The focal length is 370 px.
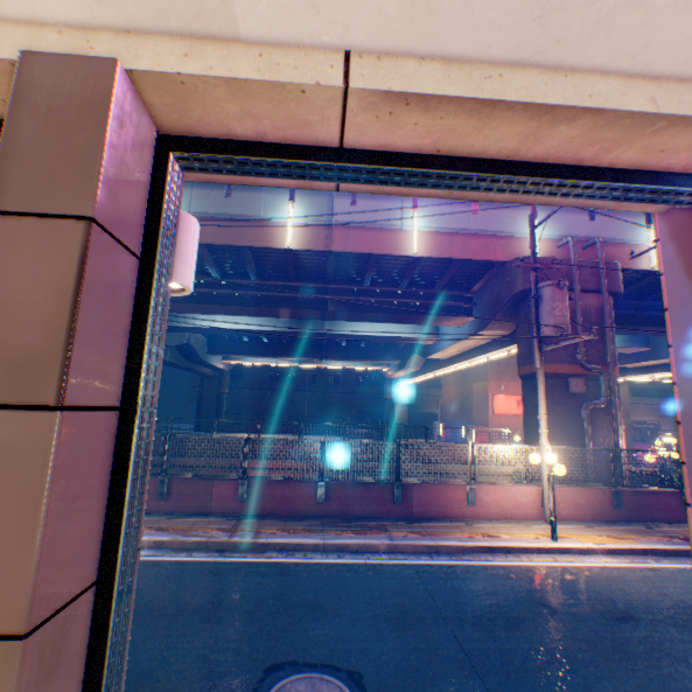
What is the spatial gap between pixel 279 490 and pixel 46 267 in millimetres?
11051

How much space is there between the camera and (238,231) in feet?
48.1

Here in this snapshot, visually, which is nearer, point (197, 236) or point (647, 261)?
point (197, 236)

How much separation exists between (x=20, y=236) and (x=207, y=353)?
1371 inches

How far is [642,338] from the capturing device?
81.1ft

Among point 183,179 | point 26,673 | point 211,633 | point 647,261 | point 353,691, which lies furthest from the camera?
point 647,261

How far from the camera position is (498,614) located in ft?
21.1

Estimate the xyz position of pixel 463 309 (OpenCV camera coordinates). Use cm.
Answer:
(578, -178, 1844)

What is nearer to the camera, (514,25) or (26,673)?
(26,673)

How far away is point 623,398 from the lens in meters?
32.0

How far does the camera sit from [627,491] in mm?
11855

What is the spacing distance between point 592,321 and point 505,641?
40.3ft

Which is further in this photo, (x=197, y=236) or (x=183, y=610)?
(x=183, y=610)

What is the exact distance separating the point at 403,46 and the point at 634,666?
772 cm

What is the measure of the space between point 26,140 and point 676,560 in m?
13.5

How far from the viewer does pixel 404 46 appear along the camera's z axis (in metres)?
1.30

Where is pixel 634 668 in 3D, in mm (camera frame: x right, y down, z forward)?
(3957, 4427, 5187)

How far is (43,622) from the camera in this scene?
1003mm

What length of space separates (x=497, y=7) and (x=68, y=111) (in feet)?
4.56

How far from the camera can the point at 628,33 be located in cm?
124

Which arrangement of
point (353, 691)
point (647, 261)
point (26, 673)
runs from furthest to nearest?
point (647, 261) → point (353, 691) → point (26, 673)

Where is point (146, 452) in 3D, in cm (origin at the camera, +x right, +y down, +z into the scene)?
(-76, 41, 142)

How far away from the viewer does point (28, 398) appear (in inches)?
40.3
